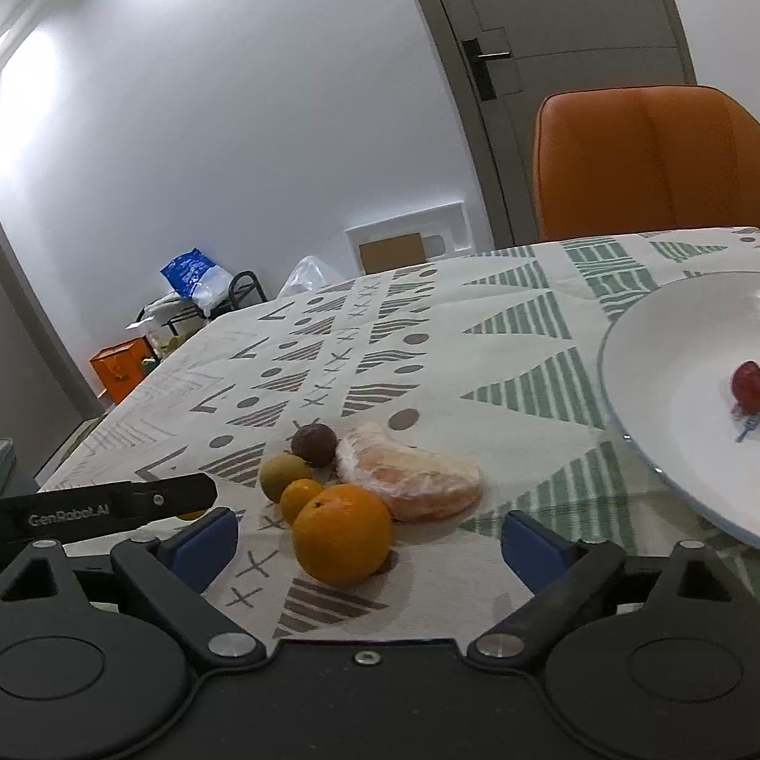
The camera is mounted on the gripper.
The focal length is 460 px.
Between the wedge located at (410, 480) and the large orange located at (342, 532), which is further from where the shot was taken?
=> The wedge
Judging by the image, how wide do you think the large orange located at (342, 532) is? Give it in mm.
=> 43 mm
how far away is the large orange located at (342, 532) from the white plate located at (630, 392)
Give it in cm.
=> 13.4 cm
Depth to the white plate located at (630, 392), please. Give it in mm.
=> 173 mm
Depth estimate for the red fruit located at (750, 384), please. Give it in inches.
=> 6.0 in
